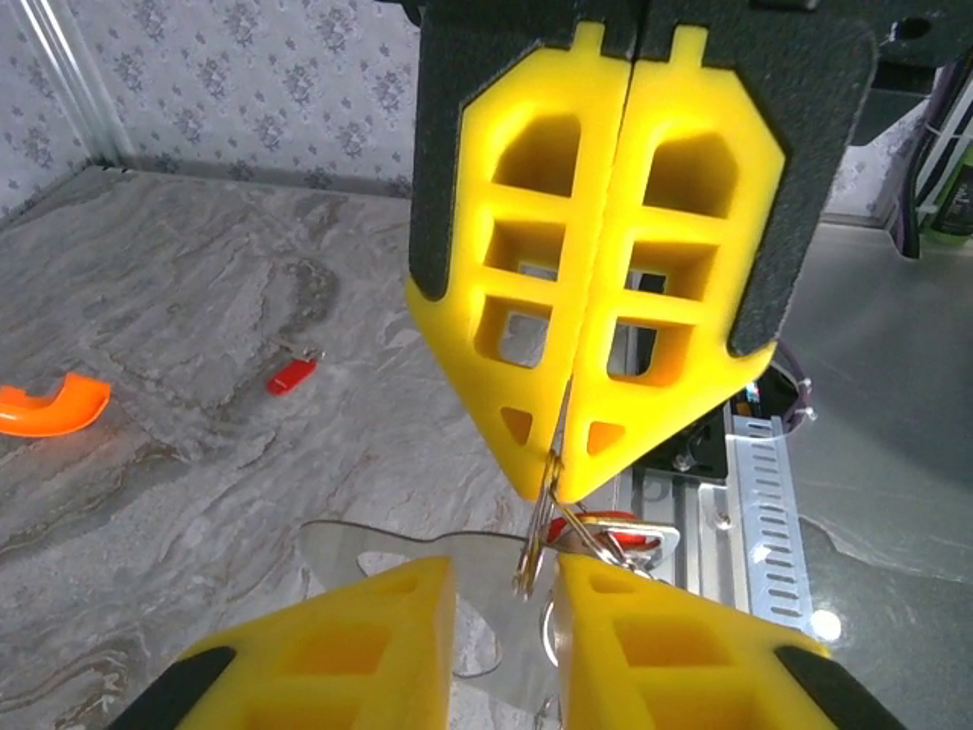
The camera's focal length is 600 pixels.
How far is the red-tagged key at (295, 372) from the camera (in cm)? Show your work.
True size ~ 4.6 cm
Opposite edges: (271, 392), (312, 359)
Size in the image = sqrt((312 - 271)**2 + (392 - 359)**2) = 53 px
Distance = focal length * true size / size in the image = 600 * 4.6 / 53 = 52.1 cm
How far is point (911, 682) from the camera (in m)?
0.350
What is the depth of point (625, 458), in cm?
8.8
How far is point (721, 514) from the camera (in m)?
0.427
